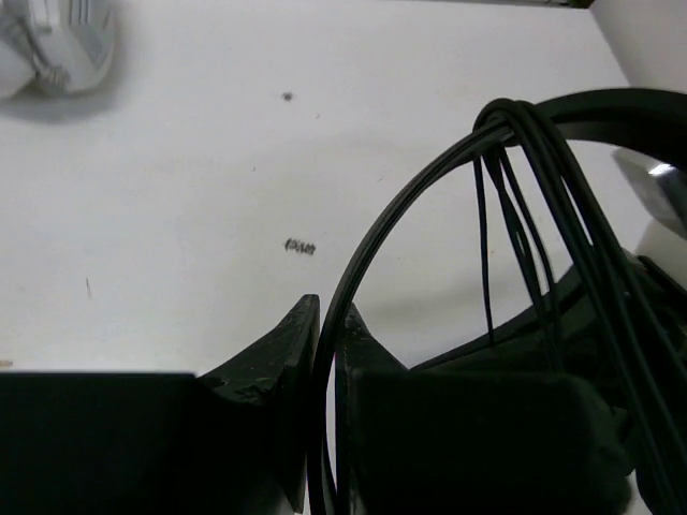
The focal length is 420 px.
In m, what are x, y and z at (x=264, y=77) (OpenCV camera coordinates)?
(-0.082, -0.192, 0.439)

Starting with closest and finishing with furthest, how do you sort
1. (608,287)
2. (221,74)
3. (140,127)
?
(608,287) < (140,127) < (221,74)

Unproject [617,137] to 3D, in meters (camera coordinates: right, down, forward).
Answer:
(0.079, -0.036, 0.120)

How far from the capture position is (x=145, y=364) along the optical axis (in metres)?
0.32

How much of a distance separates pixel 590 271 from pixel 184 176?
0.35m

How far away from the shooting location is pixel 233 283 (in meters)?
0.36

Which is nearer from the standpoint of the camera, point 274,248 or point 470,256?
point 274,248

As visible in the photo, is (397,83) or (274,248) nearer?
(274,248)

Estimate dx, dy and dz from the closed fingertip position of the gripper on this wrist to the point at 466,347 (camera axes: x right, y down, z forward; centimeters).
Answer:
(7.1, 2.9, 7.5)

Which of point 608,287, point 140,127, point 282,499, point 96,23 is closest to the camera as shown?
point 282,499

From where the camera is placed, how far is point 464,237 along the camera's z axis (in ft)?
1.45

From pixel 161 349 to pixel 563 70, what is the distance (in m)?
0.62

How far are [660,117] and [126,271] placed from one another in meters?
0.35

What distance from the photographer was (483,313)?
1.372ft

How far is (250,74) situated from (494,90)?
30.3 centimetres

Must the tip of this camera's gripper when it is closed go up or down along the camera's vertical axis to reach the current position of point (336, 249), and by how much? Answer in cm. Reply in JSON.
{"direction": "up", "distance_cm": 2.8}

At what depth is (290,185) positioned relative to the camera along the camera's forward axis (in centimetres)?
40.6

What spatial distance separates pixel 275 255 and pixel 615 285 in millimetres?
309

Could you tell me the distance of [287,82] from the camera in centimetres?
44.5

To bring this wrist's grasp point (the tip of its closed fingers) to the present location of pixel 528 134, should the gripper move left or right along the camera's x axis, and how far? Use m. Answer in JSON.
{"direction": "right", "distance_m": 0.052}

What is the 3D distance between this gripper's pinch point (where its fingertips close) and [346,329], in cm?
4.1

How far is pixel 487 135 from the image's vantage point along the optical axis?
0.358ft

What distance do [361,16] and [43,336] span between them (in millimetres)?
473

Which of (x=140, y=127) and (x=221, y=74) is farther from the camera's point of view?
(x=221, y=74)

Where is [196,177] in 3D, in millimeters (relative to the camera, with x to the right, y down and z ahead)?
(-133, -76, 382)

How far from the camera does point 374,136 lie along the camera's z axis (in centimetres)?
45.3

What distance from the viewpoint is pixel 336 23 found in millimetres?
493
